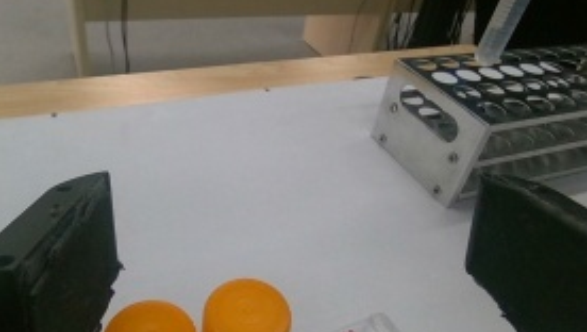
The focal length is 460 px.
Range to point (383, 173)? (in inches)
15.0 in.
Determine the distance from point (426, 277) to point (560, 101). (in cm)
17.5 cm.
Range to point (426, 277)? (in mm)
294 mm.
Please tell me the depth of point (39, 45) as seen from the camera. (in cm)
203.6 cm.
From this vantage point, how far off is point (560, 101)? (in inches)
14.2 in.
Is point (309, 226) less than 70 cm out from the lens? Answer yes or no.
Yes.
